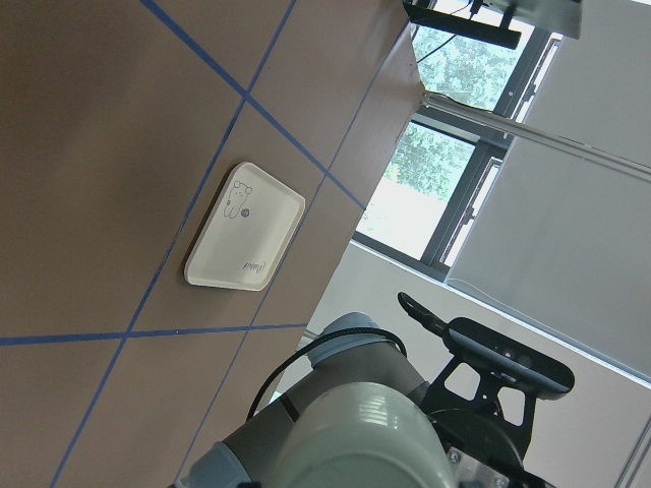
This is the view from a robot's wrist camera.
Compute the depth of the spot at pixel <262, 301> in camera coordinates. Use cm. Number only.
107.2
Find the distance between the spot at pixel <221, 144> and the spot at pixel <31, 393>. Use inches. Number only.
16.2
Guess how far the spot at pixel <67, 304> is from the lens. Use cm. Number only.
57.4
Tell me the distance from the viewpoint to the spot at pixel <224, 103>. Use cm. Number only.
66.3
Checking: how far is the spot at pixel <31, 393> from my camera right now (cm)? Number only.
58.5
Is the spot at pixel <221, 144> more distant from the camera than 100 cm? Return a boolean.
false
